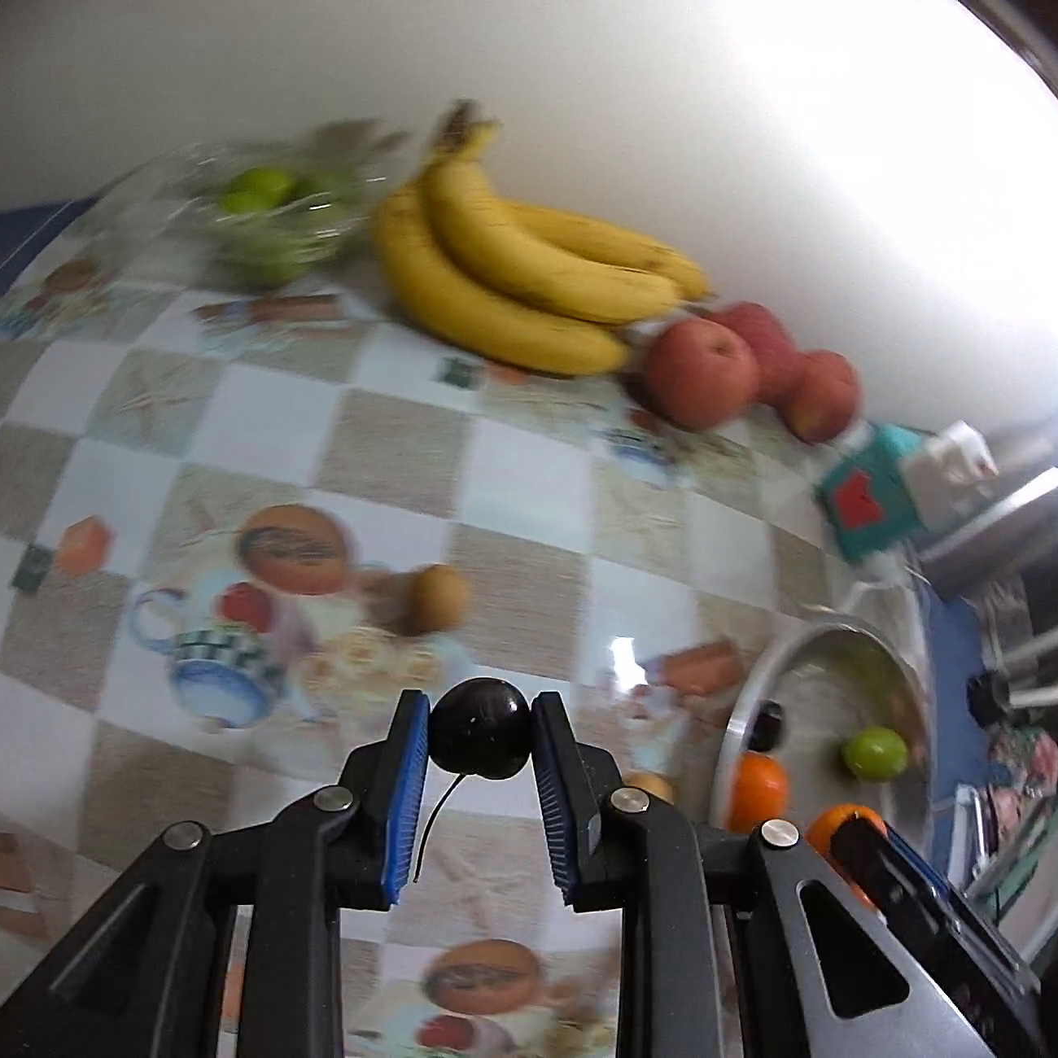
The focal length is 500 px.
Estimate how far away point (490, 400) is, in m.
0.257
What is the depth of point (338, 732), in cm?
18.4
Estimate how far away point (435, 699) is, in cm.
19.9
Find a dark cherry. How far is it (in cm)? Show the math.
Location: (481, 721)
Opposite edges: (479, 678), (479, 775)
Size in the image = 775 - 678 = 97 px
Physical size ≈ 2.4 cm
Depth = focal length × physical size / size in the image = 500 × 2.4 / 97 = 12.4 cm
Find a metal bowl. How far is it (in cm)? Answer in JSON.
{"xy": [833, 677], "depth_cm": 25.4}
